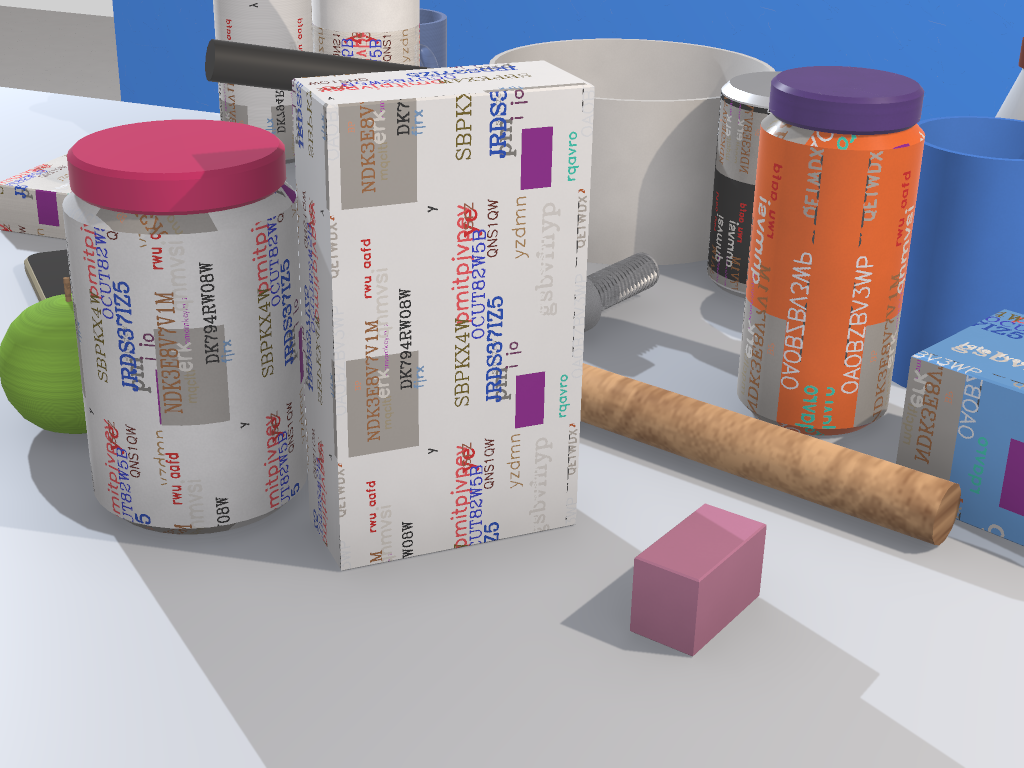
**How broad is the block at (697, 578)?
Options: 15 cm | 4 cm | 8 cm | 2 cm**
4 cm

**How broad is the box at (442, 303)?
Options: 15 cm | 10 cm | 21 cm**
10 cm

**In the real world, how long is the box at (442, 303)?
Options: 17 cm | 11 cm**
17 cm

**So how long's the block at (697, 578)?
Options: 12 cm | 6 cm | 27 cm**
6 cm

